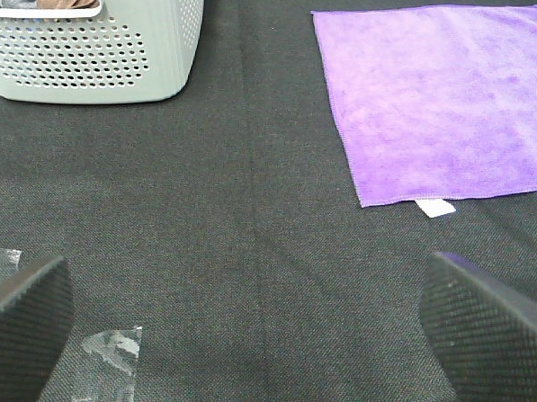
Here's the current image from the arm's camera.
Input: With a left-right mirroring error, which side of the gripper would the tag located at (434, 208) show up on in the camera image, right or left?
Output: left
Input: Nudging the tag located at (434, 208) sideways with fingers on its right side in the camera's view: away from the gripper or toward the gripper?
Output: toward the gripper
